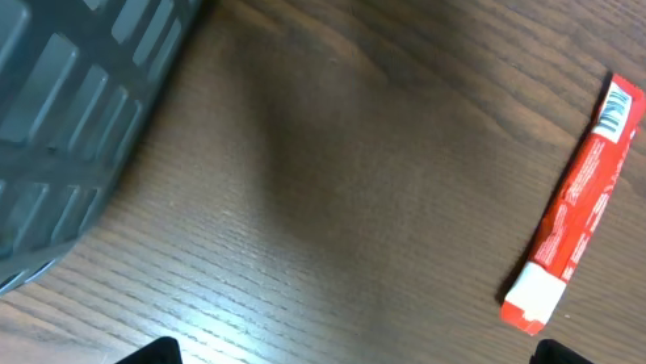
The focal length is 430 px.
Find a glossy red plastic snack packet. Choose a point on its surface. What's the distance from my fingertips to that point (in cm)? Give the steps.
Where the fingertips would meet: pixel (348, 361), depth ≈ 9.5 cm
Glossy red plastic snack packet: pixel (578, 205), depth ≈ 23.6 cm
Ahead = object depth − fingertip depth = 23.6 − 9.5 = 14.1 cm
Right of the fingertips ≈ 12.7 cm
Down from the fingertips ≈ -3.7 cm
Distance = √(ahead² + right² + down²) = √(14.1² + 12.7² + (-3.7)²) = 19.3 cm
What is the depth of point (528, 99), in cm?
24.4
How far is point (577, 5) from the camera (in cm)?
24.9
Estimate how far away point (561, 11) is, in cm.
24.8
